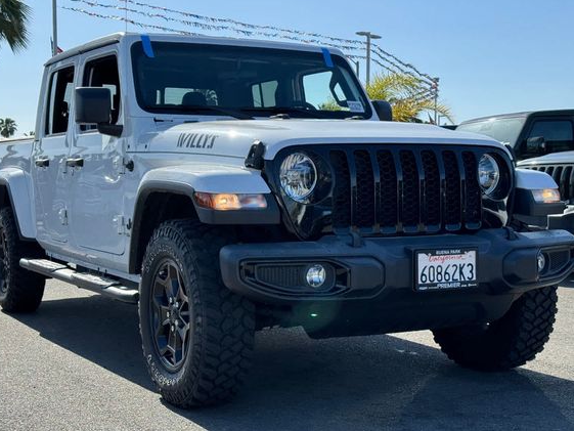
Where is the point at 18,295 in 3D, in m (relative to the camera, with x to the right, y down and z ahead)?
(-2.21, 0.66, 7.49)

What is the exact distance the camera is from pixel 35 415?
4.51 metres

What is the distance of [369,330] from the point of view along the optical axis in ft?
14.8

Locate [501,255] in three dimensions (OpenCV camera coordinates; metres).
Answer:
(1.06, 0.20, 4.48)

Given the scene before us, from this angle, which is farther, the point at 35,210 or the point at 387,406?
the point at 35,210

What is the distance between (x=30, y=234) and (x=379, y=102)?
2921 millimetres

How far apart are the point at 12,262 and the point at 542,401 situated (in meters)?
4.46

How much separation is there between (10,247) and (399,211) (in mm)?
4077

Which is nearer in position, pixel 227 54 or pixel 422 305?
pixel 422 305

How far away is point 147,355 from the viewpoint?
4875 millimetres

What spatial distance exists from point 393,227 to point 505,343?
1222 millimetres

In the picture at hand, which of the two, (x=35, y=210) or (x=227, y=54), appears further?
(x=35, y=210)

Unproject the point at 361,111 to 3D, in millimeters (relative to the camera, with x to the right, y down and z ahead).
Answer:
(506, -707, 6175)

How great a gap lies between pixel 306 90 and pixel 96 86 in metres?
1.46

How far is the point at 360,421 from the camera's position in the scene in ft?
14.4

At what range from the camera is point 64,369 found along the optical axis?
5.57 metres

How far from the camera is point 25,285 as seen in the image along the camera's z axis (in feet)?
24.4

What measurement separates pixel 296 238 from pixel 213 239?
1.33 ft

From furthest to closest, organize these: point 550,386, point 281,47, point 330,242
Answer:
point 281,47
point 550,386
point 330,242

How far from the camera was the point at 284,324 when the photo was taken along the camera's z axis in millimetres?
4470

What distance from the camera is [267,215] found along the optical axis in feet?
13.6

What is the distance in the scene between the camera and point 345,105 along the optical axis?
6143mm

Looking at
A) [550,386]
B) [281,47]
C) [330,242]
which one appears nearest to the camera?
[330,242]
